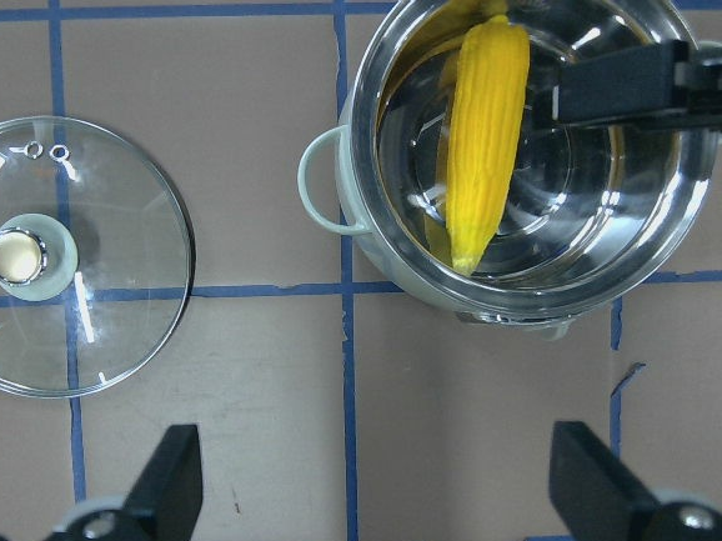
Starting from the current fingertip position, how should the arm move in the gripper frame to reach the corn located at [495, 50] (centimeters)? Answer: right by 9.6, up by 15.6 and forward by 28.8
